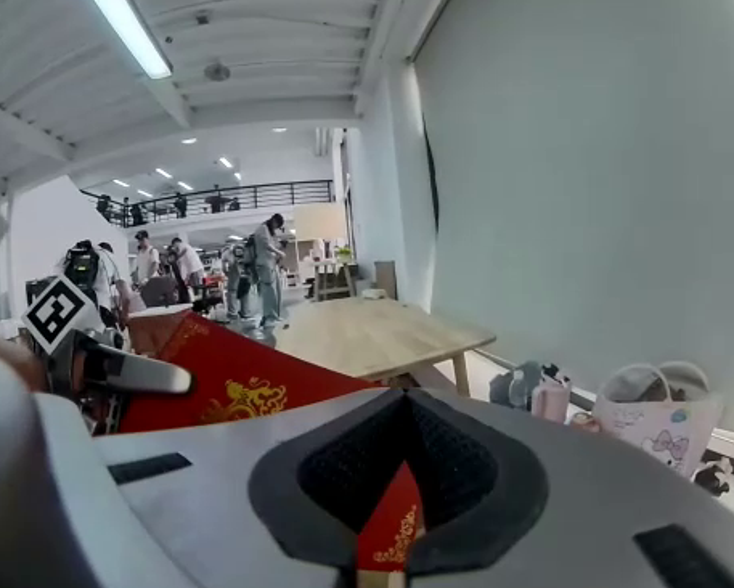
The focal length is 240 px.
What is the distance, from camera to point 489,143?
0.89 metres

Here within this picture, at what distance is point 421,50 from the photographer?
121.0 cm

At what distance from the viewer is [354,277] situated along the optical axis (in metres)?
3.10

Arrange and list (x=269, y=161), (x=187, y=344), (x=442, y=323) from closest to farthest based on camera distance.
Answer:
(x=187, y=344) < (x=442, y=323) < (x=269, y=161)

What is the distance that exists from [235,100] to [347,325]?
2757 mm

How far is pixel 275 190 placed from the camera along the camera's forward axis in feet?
13.57

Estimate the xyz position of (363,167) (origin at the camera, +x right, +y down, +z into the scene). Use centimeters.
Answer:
(-6.6, -142.5, 254.6)

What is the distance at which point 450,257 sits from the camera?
56.46 inches

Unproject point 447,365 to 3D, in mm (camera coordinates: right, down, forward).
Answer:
(457, 425, 1343)

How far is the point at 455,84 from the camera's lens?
987 millimetres

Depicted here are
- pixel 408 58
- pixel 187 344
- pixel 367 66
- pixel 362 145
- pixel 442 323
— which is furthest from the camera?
pixel 362 145

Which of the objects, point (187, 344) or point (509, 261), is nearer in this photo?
point (187, 344)

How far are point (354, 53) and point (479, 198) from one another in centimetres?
189.6

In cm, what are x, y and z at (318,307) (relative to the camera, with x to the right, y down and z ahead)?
(-33.3, 9.5, 168.9)

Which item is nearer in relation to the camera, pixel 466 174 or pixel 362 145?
pixel 466 174

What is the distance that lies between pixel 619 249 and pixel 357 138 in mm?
3030

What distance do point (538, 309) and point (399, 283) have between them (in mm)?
1146

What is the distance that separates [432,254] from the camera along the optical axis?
161.0cm

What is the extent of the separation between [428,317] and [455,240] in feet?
1.73

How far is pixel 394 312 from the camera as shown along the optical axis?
131.1 centimetres

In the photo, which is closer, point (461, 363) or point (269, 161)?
point (461, 363)

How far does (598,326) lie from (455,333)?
496 millimetres

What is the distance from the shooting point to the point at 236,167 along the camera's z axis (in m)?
3.81
